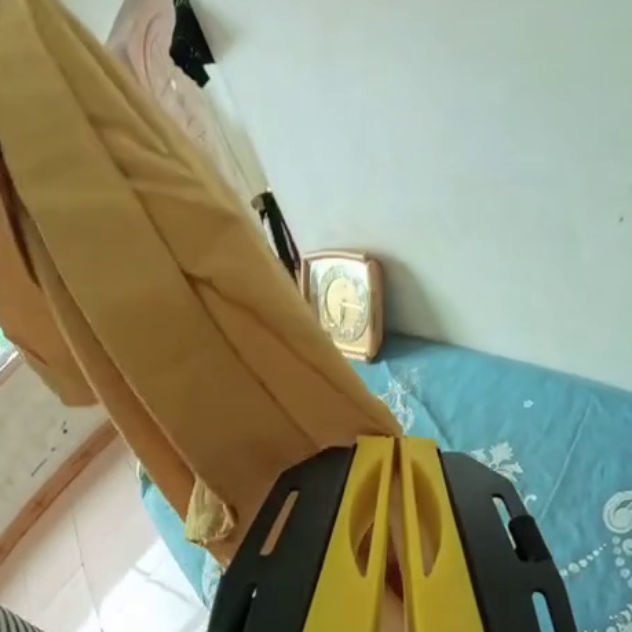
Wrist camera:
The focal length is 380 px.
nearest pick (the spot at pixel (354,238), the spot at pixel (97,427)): the spot at pixel (354,238)
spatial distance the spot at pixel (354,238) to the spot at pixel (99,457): 12 ft
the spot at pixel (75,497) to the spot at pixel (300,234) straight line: 12 ft
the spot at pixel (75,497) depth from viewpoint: 11 ft
